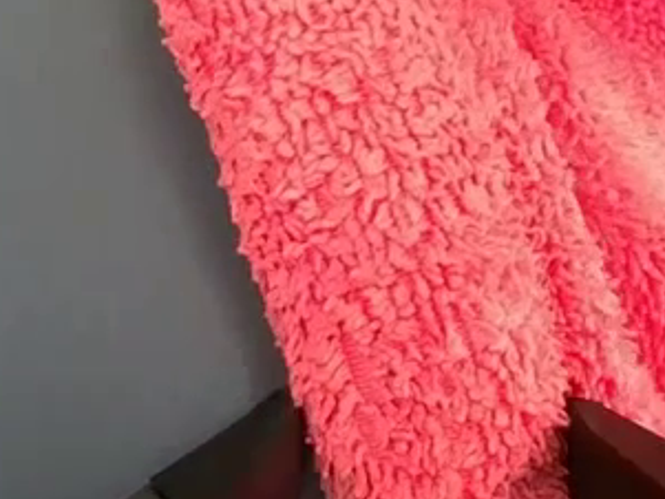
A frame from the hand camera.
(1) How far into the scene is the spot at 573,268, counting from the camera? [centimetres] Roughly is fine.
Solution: 11 centimetres
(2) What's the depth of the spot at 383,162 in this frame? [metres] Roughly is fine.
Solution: 0.10 metres
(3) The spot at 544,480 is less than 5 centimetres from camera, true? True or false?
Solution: False
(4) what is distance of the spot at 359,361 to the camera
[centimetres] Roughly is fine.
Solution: 10 centimetres
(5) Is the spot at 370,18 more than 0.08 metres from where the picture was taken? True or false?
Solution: True
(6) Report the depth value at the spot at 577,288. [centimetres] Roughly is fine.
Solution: 11 centimetres
